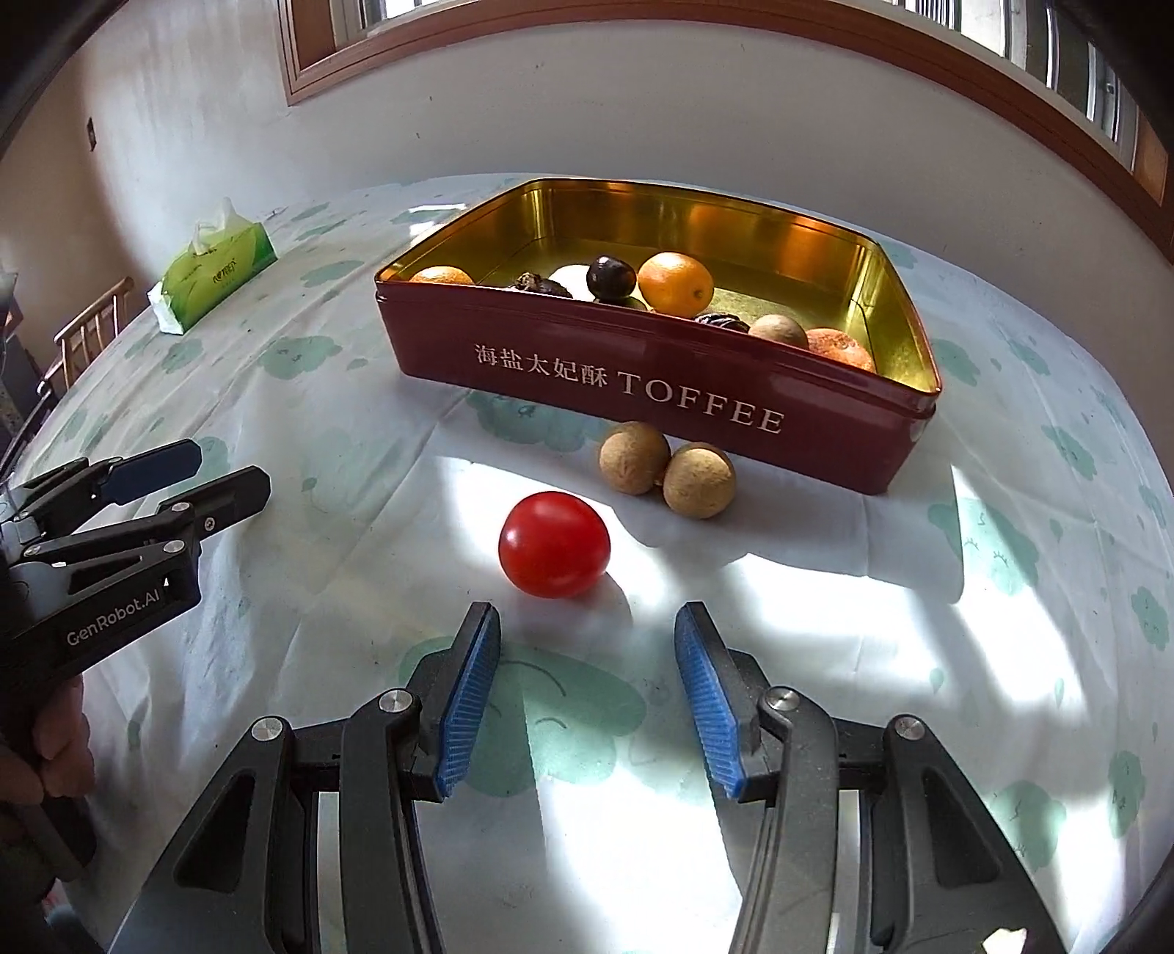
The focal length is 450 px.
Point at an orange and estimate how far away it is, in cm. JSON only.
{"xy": [676, 285], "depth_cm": 19.9}
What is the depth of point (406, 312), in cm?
17.2
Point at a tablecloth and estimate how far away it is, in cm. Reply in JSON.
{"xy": [844, 624], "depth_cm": 12.2}
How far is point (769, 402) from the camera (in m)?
0.142
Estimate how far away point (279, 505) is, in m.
0.158
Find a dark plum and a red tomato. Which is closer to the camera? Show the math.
Dark plum: at (611, 277), depth ≈ 22.0 cm
Red tomato: at (555, 544), depth ≈ 11.8 cm
Depths: 11.8 < 22.0
Closer: red tomato
